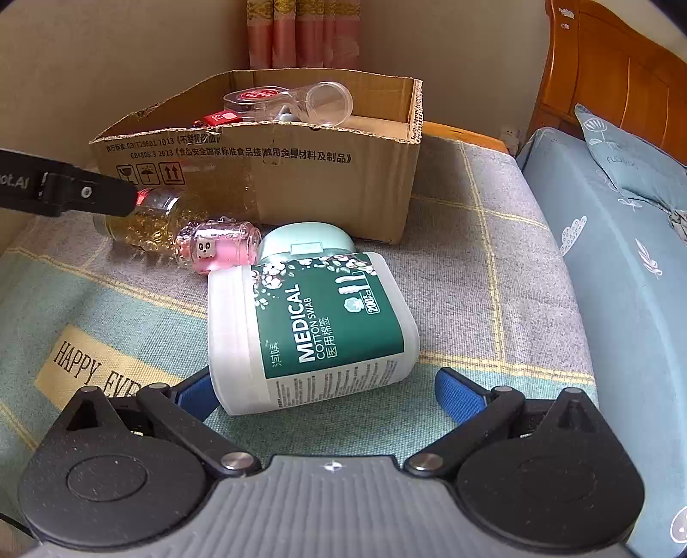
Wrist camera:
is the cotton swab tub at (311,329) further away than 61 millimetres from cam Yes
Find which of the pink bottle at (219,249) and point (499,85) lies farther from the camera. Point (499,85)
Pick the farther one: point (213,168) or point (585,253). Point (585,253)
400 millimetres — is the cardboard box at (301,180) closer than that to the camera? Yes
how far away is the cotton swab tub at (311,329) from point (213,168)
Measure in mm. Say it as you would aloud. One hundred thirty-six millimetres
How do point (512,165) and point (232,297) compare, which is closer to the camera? Point (232,297)
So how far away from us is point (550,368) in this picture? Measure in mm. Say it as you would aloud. One hundred fifty-five millimetres
